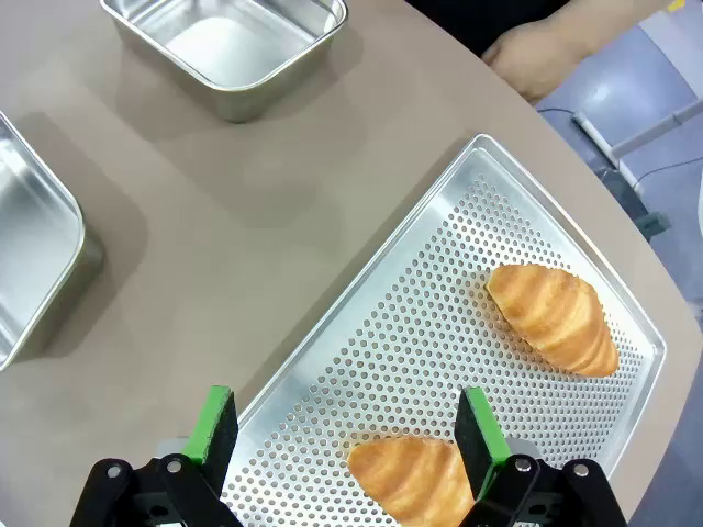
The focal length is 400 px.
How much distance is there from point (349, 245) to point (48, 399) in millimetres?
250

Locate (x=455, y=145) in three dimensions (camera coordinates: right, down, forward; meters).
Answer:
(0.085, -0.103, 0.309)

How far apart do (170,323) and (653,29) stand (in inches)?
130.03

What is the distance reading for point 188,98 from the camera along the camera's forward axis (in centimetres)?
26.8

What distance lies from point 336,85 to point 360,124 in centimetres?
4.1

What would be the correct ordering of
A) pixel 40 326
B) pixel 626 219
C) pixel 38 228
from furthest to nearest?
1. pixel 626 219
2. pixel 38 228
3. pixel 40 326

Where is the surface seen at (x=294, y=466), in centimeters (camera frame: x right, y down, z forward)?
(-3.9, 13.2, 24.5)

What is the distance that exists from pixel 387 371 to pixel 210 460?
0.19 metres

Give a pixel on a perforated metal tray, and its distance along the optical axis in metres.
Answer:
[439,298], 0.284 metres

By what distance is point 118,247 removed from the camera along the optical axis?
24.3 cm

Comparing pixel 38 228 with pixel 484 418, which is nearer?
pixel 484 418

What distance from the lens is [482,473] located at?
10.0 cm

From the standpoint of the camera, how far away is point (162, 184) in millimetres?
256

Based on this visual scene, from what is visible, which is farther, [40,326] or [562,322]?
[562,322]

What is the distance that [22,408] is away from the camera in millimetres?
208

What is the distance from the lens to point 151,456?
0.23 meters

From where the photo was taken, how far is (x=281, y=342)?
0.847 ft

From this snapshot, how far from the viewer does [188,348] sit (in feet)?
0.80
